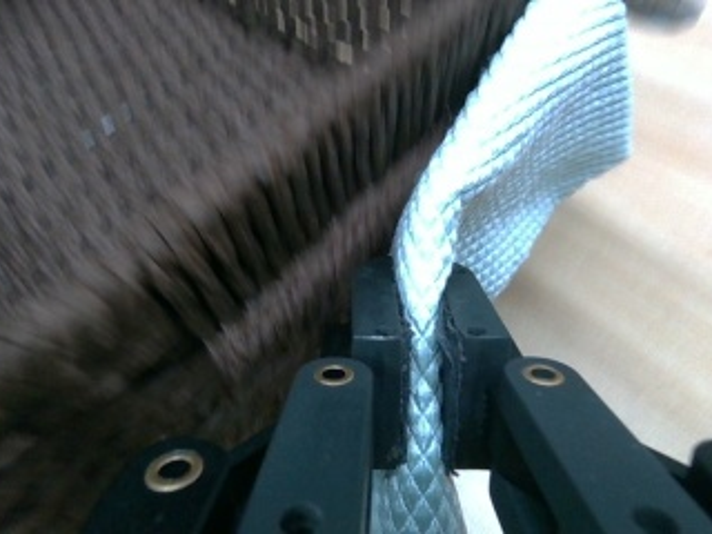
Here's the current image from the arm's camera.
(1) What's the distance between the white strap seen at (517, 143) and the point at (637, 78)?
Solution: approximately 21.5 centimetres
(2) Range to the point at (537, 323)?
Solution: approximately 18.6 centimetres
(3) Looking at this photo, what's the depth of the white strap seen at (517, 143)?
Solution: approximately 9.4 centimetres
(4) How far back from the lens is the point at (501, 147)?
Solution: approximately 9.1 centimetres
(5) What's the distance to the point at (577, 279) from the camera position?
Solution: approximately 19.5 centimetres
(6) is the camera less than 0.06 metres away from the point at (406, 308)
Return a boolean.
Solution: false
